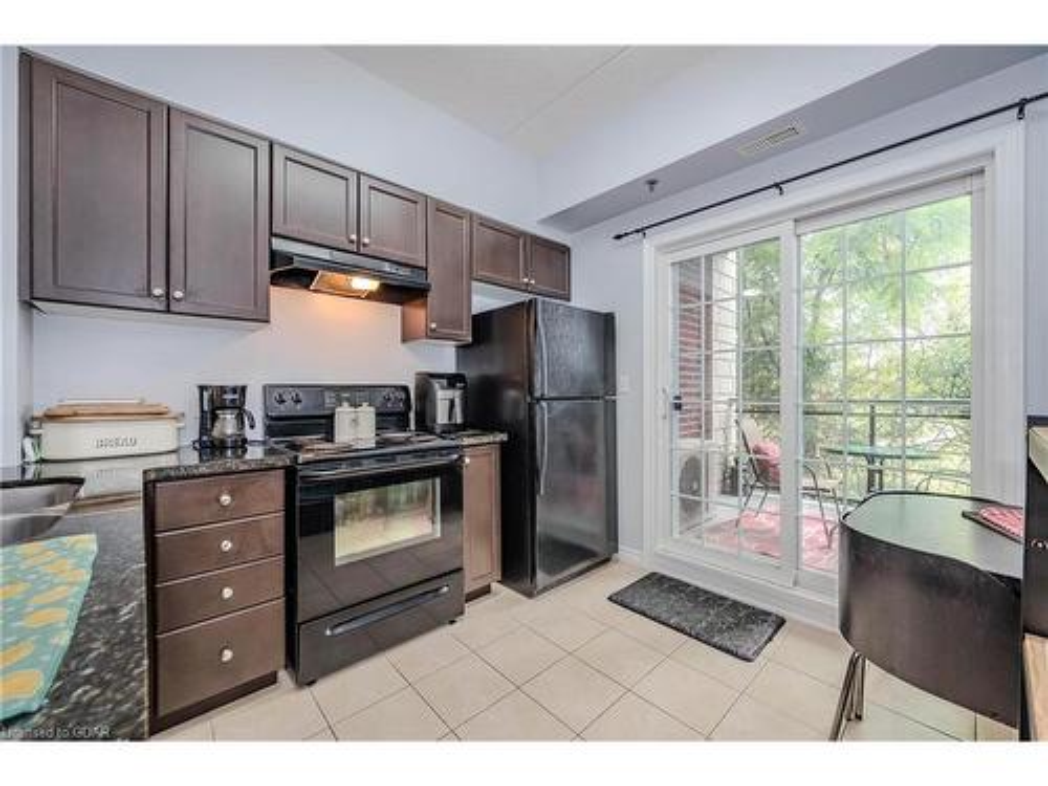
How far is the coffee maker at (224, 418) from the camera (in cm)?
194.1
